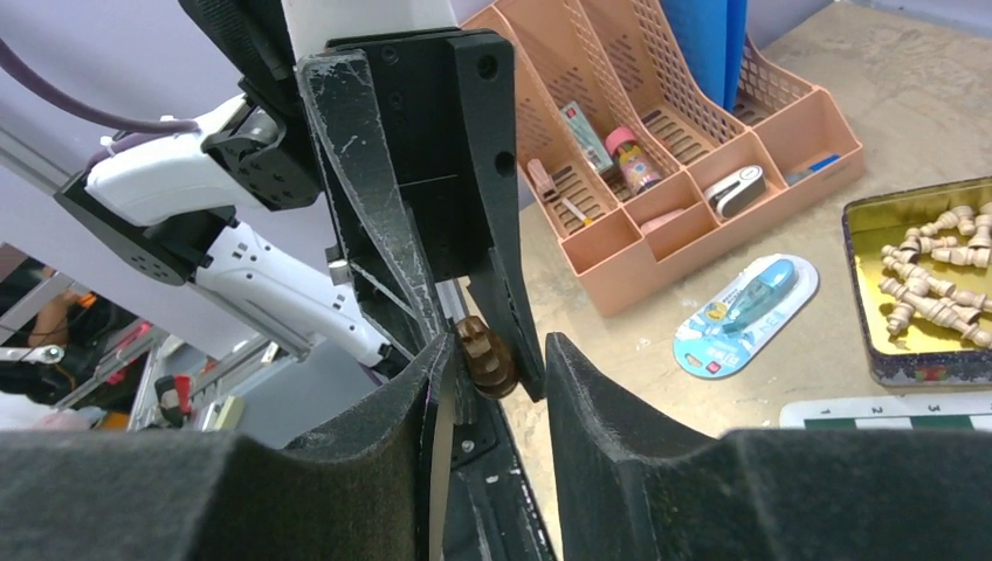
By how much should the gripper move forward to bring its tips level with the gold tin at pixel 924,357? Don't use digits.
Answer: five inches
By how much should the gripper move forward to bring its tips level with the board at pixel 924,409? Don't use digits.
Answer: four inches
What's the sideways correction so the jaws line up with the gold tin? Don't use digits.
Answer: thirteen inches to the right
